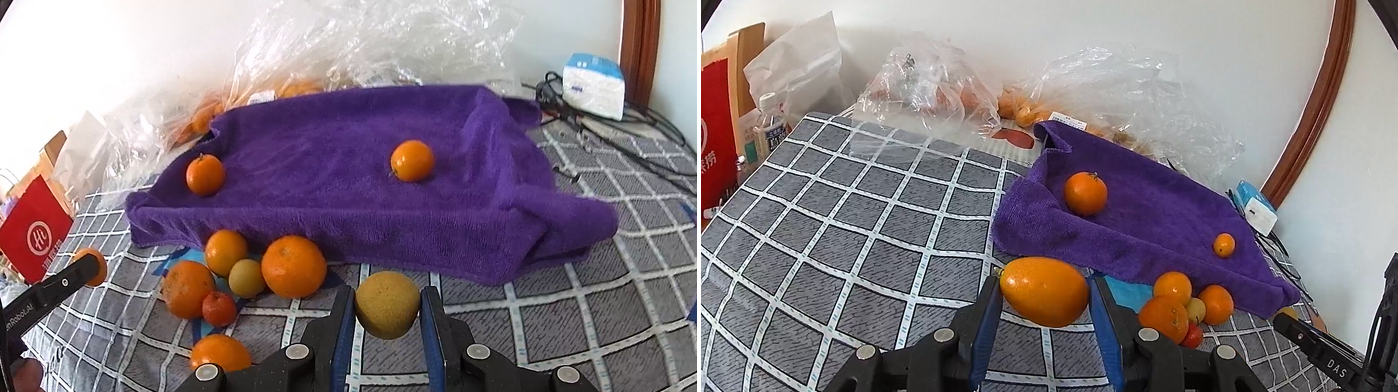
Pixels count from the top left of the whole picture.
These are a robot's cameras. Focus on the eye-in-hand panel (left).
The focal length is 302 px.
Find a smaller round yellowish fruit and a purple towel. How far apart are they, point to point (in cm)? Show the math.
Smaller round yellowish fruit: pixel (387, 305), depth ≈ 10.7 cm
Purple towel: pixel (362, 184), depth ≈ 23.9 cm
Gap in the image plane ≈ 6.2 cm
Depth gap = 23.9 - 10.7 = 13.2 cm
Total distance = √(gap in the image plane² + depth gap²) = √(6.2² + 13.2²) = 14.6 cm
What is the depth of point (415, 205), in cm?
21.3
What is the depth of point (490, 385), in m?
0.063
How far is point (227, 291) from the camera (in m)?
0.184
